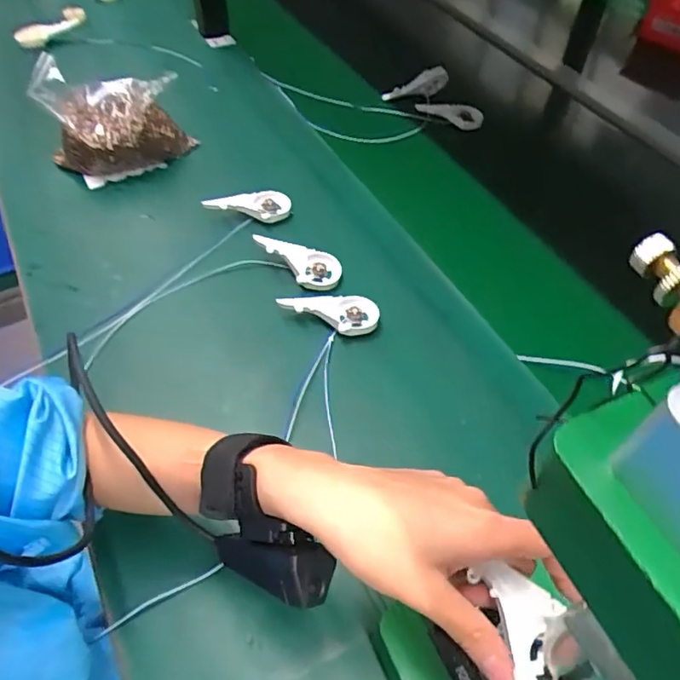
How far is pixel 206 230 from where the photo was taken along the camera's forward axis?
61.7 centimetres

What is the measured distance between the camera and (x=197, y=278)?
0.572 metres

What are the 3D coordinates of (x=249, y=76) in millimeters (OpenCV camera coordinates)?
(-136, -396, 837)

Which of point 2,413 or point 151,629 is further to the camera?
point 151,629

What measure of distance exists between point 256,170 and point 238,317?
24.1cm

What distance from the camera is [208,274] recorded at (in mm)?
576

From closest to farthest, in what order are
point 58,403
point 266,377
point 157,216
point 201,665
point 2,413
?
point 2,413
point 58,403
point 201,665
point 266,377
point 157,216

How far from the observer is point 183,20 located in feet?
3.240

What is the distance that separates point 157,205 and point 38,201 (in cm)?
15.0

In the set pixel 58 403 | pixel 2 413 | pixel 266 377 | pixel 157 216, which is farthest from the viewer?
pixel 157 216

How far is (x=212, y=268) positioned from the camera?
57.9 cm

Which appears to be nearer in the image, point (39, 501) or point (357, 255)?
point (39, 501)

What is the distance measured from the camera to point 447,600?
25.0cm

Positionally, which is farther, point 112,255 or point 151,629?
point 112,255

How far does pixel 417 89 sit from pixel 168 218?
0.415 meters

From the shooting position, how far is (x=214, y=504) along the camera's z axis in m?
0.279

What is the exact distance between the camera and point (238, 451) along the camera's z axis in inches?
11.38

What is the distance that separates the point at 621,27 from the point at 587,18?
0.254 ft

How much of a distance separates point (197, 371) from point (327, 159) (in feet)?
1.134

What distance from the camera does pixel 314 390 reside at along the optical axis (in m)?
0.531

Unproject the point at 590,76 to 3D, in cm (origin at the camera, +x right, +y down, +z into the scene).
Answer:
(56.0, -58.8, 124.2)

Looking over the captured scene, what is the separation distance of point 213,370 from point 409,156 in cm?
44.1

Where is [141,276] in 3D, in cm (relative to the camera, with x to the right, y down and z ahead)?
(-20.5, -6.6, 57.6)
